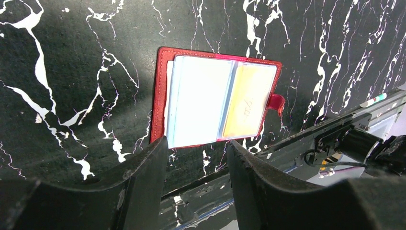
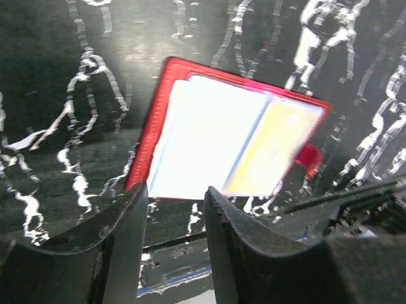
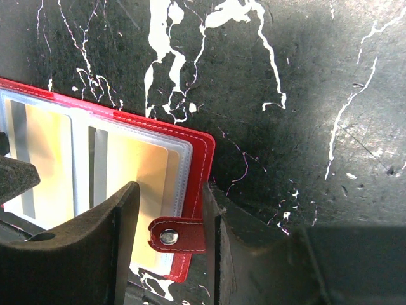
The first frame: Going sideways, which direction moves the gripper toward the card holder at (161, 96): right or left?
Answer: Left
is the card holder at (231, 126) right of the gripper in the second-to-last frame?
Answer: Yes
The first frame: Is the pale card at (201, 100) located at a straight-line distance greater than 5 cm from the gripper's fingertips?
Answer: Yes
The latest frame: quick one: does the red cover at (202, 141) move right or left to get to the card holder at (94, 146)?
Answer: Left
